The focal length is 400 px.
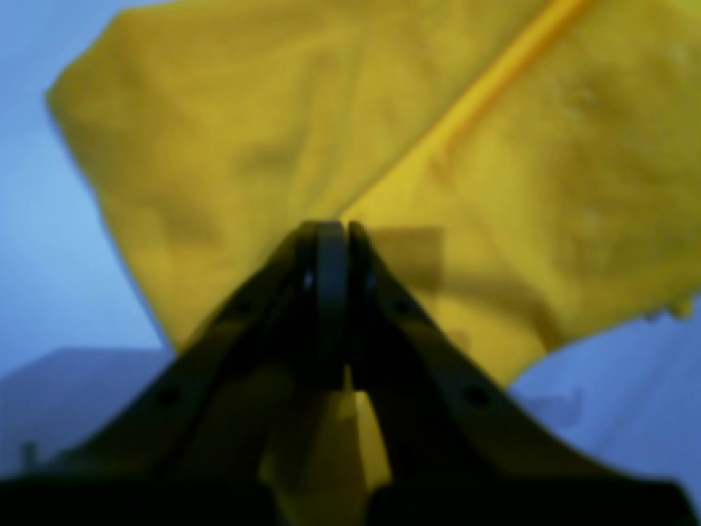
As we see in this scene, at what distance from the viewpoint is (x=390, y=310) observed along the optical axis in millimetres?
85

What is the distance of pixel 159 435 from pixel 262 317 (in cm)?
3.3

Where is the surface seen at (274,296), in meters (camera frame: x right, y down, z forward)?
(-0.017, 0.008, 0.090)

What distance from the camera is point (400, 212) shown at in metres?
0.145

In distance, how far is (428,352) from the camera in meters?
0.073

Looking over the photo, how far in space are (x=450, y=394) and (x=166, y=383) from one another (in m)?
0.047

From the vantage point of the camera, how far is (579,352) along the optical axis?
0.176 m

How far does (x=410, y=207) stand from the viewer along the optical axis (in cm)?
14.6

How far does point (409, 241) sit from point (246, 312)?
77 millimetres

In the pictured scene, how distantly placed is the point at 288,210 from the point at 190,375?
83 mm

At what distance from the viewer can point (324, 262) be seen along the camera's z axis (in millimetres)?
100

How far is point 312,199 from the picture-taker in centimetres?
14.1

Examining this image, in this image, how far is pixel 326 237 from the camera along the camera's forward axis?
10.5 centimetres

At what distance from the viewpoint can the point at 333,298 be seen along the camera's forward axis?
0.321 ft

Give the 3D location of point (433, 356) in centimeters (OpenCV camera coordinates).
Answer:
(1.5, 1.7, 7.2)

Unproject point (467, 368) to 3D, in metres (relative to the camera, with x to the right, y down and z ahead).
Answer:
(0.020, 0.018, 0.070)
